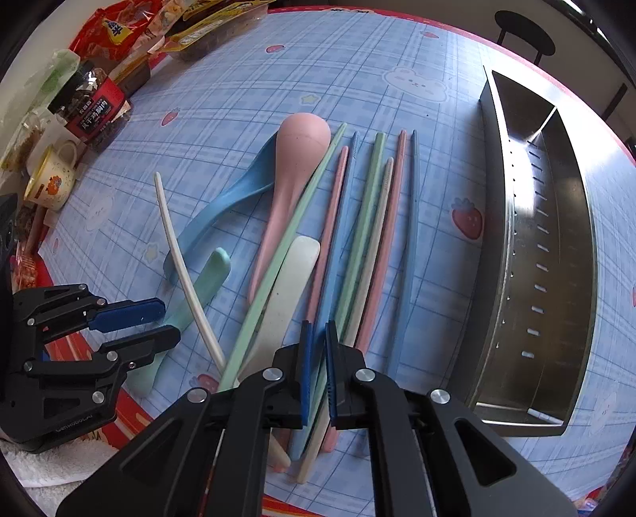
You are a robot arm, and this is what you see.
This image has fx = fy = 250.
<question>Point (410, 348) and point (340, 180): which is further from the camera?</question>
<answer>Farther: point (340, 180)</answer>
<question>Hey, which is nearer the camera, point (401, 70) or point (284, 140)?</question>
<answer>Looks like point (284, 140).</answer>
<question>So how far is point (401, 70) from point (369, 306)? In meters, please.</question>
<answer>My estimate is 0.239 metres.</answer>
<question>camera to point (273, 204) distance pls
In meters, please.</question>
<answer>Close to 0.149 metres.</answer>
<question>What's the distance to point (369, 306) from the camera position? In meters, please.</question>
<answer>The camera is 0.132 metres from point (369, 306).</answer>
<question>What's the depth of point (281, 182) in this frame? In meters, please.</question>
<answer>About 0.149 metres.</answer>
